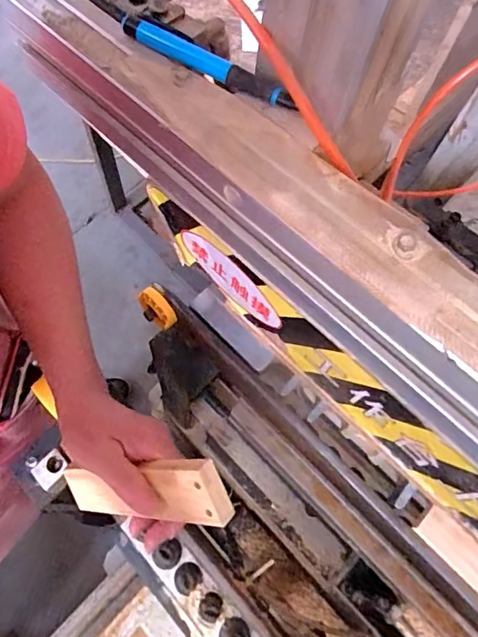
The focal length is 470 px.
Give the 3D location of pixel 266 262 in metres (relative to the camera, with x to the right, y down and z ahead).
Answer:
(0.017, -0.037, 0.294)

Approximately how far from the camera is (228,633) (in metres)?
0.487

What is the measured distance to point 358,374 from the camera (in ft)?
1.016

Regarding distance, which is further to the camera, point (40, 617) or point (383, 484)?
point (40, 617)

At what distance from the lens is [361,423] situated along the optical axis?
360 millimetres

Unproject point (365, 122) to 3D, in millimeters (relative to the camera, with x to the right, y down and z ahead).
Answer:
(78, -123, 285)

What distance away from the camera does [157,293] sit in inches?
18.94

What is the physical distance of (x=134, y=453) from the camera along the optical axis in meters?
0.368

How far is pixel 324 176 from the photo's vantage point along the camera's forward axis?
0.240 meters

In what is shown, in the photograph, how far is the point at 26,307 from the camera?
0.407 metres

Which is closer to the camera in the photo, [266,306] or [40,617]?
[266,306]

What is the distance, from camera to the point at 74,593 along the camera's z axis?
3.832 feet

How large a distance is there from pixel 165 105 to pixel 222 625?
18.64 inches

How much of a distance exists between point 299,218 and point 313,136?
0.168ft

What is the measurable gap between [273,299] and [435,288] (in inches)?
4.76

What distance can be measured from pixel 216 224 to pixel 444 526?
0.309 m

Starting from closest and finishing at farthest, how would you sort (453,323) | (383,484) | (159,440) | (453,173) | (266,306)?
1. (453,323)
2. (266,306)
3. (159,440)
4. (383,484)
5. (453,173)

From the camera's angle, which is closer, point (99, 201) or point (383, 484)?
point (383, 484)

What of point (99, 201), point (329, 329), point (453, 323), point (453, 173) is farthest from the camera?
point (99, 201)

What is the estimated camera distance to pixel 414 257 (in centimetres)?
22.9

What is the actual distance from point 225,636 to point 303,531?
1.192 ft

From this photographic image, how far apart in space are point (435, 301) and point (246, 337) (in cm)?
26.3

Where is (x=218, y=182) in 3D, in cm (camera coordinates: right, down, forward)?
(-1.2, -8.1, 26.7)
